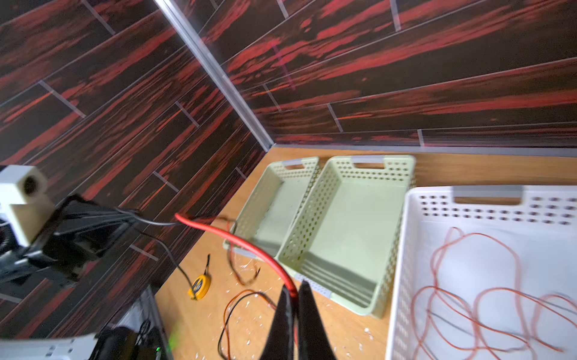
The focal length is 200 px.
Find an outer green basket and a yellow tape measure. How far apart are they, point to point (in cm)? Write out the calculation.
Outer green basket: pixel (337, 251), depth ≈ 44.7 cm
Yellow tape measure: pixel (201, 284), depth ≈ 58.6 cm
Difference across the image ≈ 39.2 cm
Depth difference = 58.6 − 44.7 = 13.9 cm
Total distance = √(difference across the image² + depth difference²) = √(39.2² + 13.9²) = 41.6 cm
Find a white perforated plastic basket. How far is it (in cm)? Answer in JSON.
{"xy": [533, 226], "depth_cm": 29.7}
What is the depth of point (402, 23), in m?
0.358
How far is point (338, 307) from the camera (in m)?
0.379
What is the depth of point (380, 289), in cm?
29.5
